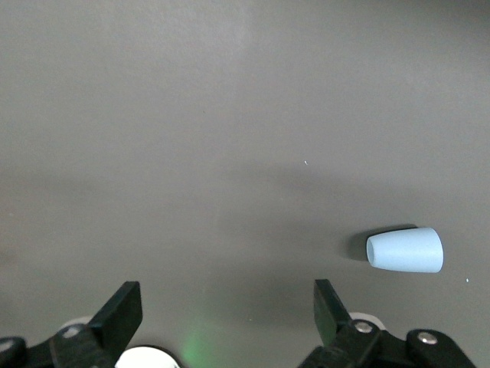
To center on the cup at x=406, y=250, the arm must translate right.
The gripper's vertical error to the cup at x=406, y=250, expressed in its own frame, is 71 mm down.
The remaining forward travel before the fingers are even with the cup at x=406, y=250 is 323 mm.
